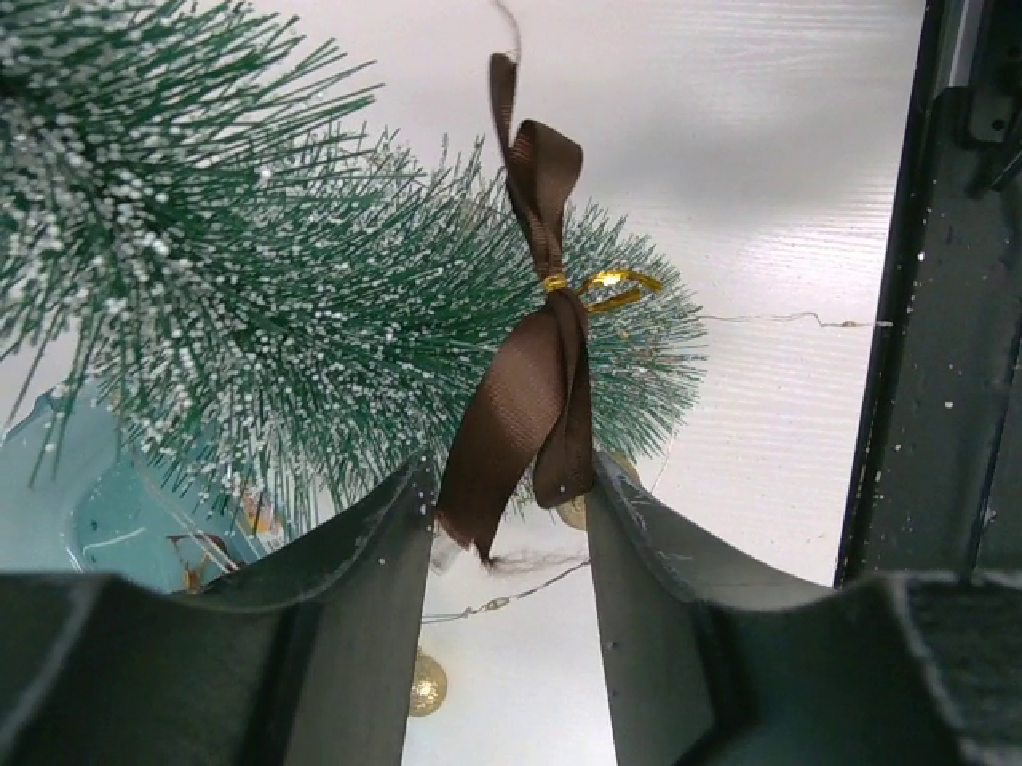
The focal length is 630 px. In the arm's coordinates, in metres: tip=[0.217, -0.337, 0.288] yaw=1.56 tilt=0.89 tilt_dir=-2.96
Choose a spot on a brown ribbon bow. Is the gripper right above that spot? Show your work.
Brown ribbon bow: pixel (530, 407)
Where the gripper would land: (508, 461)
Gap right in the image ≈ 0.008 m
Gap up in the image ≈ 0.014 m
Image right, in the arm's axes = (cos(yaw), sin(yaw)) = (cos(1.56), sin(1.56)) = (0.011, 1.000)
Image up, in the arm's axes = (-sin(yaw), cos(yaw)) = (-1.000, 0.011)
Move = gap right × image right + gap up × image up = 0.008 × (0.011, 1.000) + 0.014 × (-1.000, 0.011) = (-0.014, 0.008) m
New position = tip + move = (0.217, -0.337) + (-0.014, 0.008) = (0.203, -0.329) m
Length of the move = √((-0.014)² + 0.008²) = 0.016 m
Lined up (within 0.02 m)? 0.016 < 0.02, so yes
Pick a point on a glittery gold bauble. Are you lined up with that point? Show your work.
Glittery gold bauble: pixel (431, 679)
Where the gripper would land: (508, 461)
Gap right in the image ≈ -0.121 m
Gap up in the image ≈ -0.190 m
Image right, in the arm's axes = (cos(yaw), sin(yaw)) = (cos(1.56), sin(1.56)) = (0.011, 1.000)
Image up, in the arm's axes = (-sin(yaw), cos(yaw)) = (-1.000, 0.011)
Move = gap right × image right + gap up × image up = -0.121 × (0.011, 1.000) + (-0.190) × (-1.000, 0.011) = (0.189, -0.123) m
New position = tip + move = (0.217, -0.337) + (0.189, -0.123) = (0.406, -0.460) m
Length of the move = √(0.189² + (-0.123)²) = 0.225 m
Lined up (within 0.02 m)? 0.225 ≥ 0.02, so no
